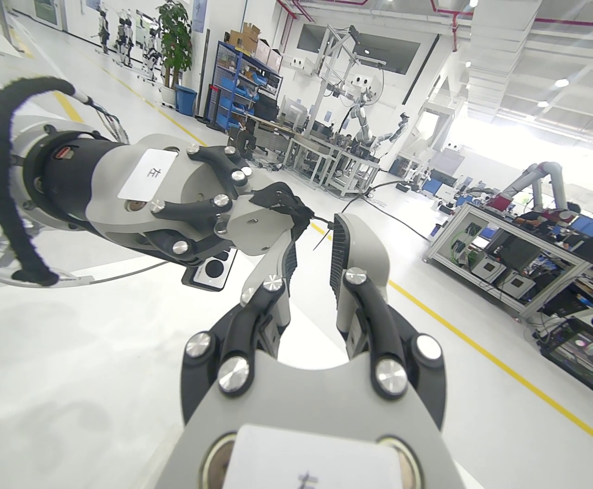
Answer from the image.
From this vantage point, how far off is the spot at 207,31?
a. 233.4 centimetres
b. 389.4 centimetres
b
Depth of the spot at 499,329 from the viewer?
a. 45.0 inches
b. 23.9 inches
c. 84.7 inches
c
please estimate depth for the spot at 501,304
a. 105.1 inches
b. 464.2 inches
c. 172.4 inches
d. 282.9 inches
a
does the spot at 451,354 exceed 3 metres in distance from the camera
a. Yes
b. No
b
